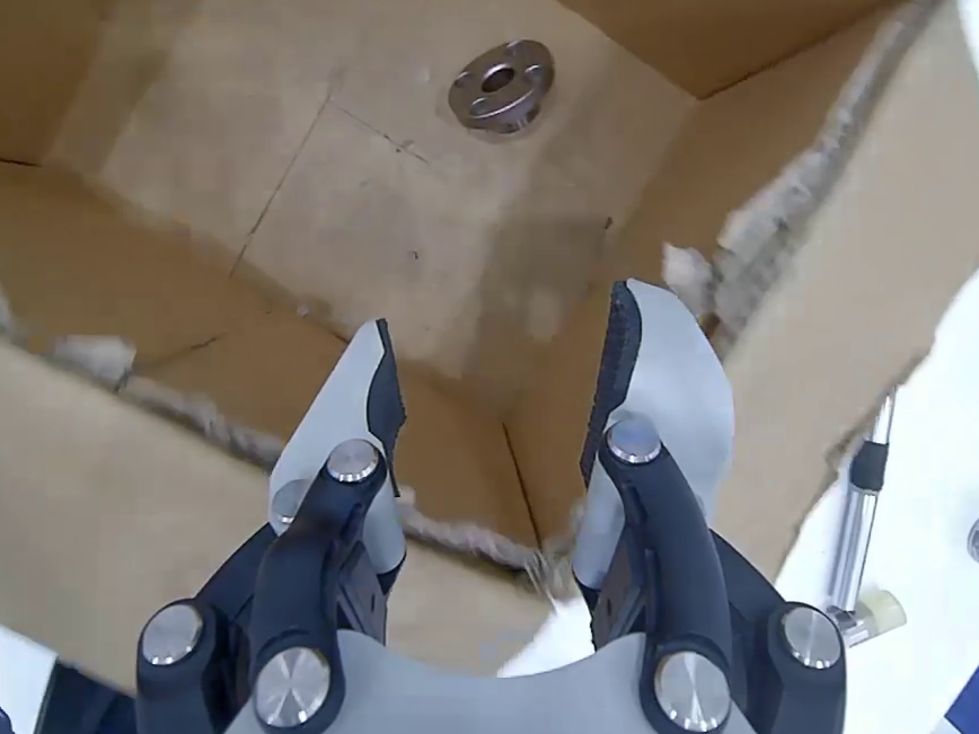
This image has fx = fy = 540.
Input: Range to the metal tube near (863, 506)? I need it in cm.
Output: Approximately 36.9 centimeters.
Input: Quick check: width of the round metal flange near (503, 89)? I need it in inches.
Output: Approximately 2.4 inches.
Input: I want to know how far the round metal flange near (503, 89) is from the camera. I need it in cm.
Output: Approximately 28.2 centimeters.
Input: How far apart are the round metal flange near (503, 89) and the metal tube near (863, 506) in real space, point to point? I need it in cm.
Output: Approximately 36.8 centimeters.
